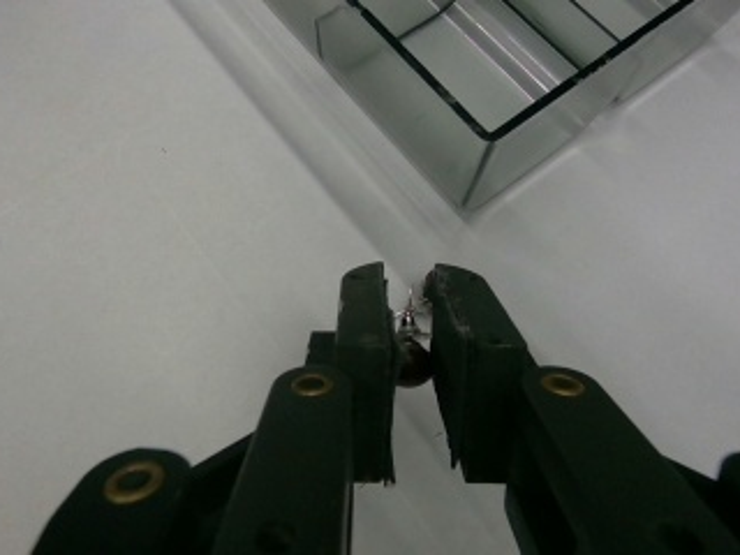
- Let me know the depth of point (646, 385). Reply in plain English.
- The camera is separated from point (646, 385) by 132 millimeters.
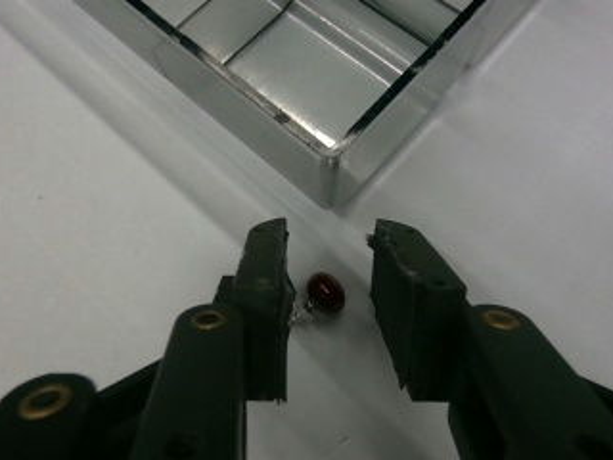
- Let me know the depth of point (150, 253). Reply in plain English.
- The camera is separated from point (150, 253) by 119 millimeters.
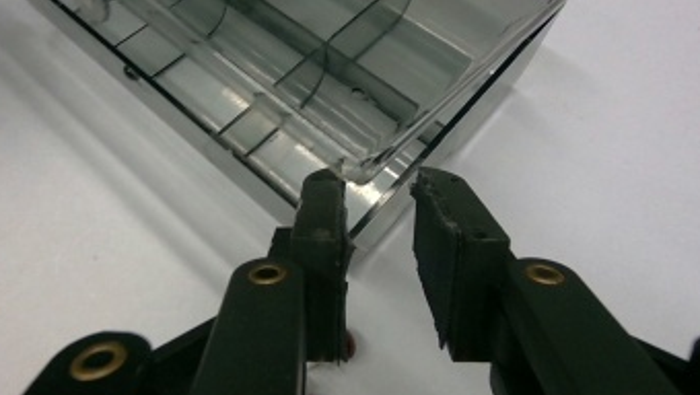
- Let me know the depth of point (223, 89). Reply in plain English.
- The camera is separated from point (223, 89) by 189 millimeters.
